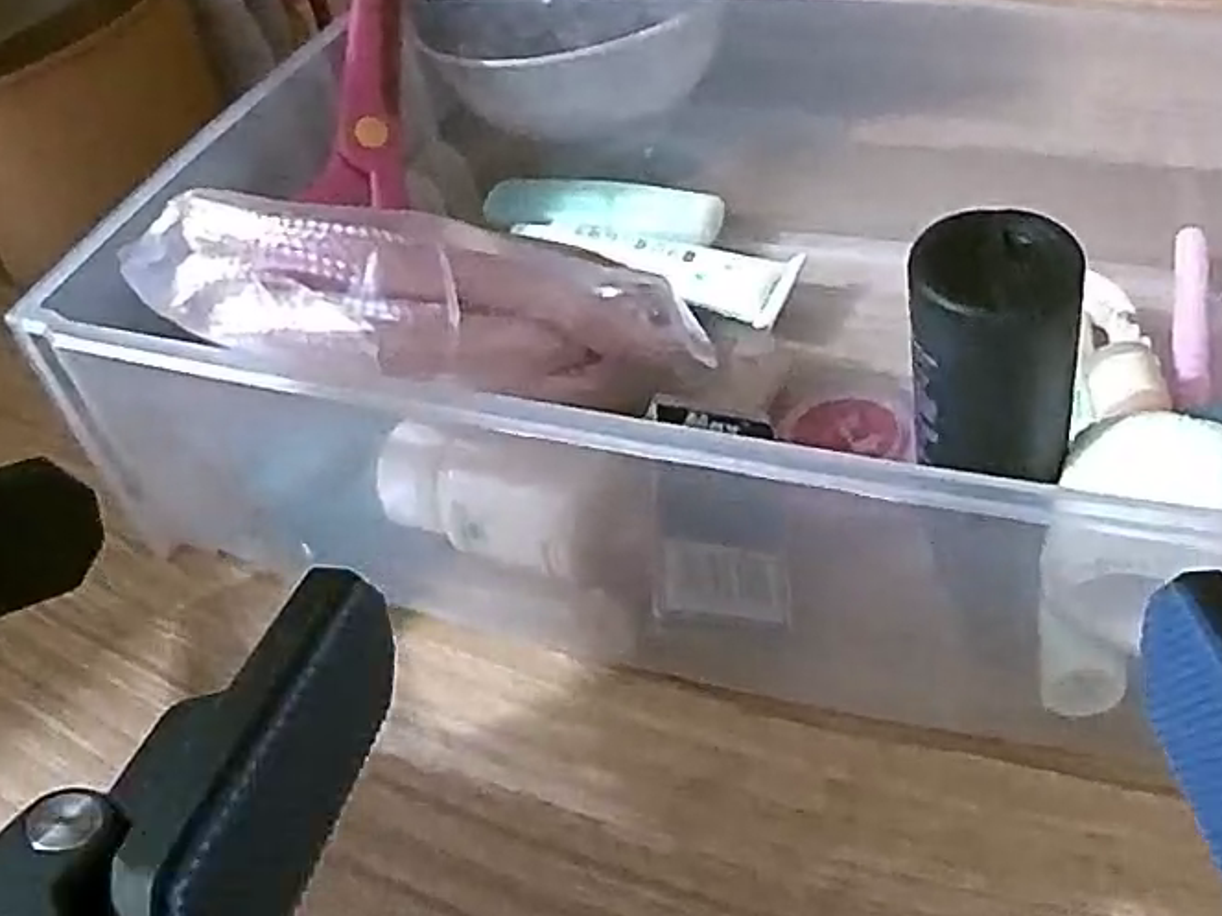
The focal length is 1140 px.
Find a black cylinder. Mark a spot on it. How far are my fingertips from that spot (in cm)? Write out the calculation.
Where the fingertips would meet: pixel (770, 611), depth ~ 12.9 cm
Black cylinder: pixel (990, 282), depth ~ 16.3 cm
Forward = object depth - fingertip depth = 16.3 - 12.9 = 3.4 cm
Right of the fingertips ~ 3.2 cm
Down from the fingertips ~ -3.9 cm
Distance = sqrt(forward**2 + right**2 + down**2) = sqrt(3.4**2 + 3.2**2 + (-3.9)**2) = 6.1 cm
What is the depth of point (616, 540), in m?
0.19
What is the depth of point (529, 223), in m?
0.32
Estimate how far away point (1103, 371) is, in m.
0.24
